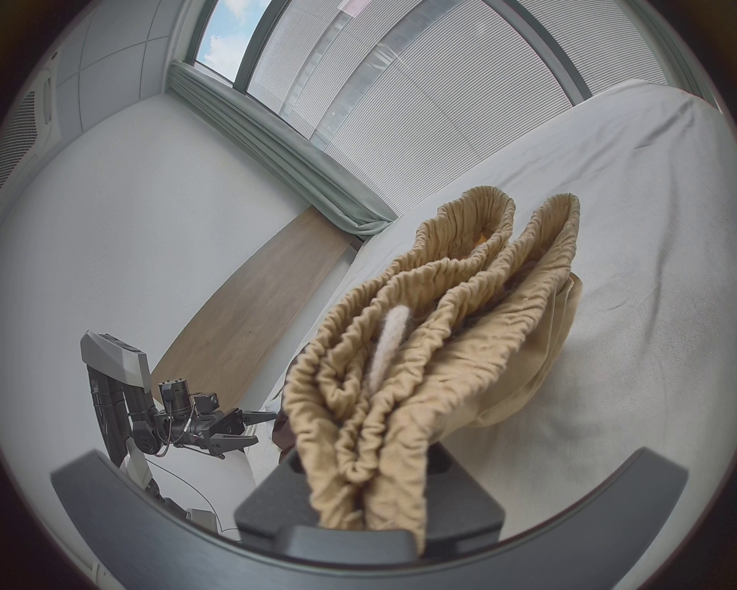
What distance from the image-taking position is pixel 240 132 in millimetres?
997

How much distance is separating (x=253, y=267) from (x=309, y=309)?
0.387m

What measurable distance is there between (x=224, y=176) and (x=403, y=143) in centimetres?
116.1

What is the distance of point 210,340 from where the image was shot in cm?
74.3

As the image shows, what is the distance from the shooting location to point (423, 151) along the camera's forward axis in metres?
0.960

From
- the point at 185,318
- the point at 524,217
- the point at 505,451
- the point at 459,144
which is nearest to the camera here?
the point at 505,451

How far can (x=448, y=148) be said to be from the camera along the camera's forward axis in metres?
0.892

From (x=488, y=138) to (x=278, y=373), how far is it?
160.6 cm

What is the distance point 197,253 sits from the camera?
832mm

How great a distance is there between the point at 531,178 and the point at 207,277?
1.330 metres

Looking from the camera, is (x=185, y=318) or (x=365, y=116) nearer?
(x=185, y=318)

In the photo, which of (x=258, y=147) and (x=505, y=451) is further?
(x=258, y=147)

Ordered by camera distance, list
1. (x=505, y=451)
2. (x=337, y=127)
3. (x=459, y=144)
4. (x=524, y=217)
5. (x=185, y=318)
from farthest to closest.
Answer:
(x=337, y=127) → (x=459, y=144) → (x=185, y=318) → (x=524, y=217) → (x=505, y=451)

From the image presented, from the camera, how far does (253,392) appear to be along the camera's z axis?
0.790m

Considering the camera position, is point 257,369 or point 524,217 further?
point 257,369

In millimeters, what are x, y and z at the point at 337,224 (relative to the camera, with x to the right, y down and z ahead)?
(-202, -479, 1307)

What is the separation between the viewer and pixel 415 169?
105.5 centimetres

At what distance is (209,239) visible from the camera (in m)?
0.889

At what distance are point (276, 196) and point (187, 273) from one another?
763 mm

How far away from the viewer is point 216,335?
2.514ft

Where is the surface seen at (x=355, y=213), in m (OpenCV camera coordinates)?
(-0.080, -0.539, 1.263)

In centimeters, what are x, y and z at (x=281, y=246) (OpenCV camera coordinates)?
(-50.5, -29.0, 110.2)

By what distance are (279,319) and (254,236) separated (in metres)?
0.520
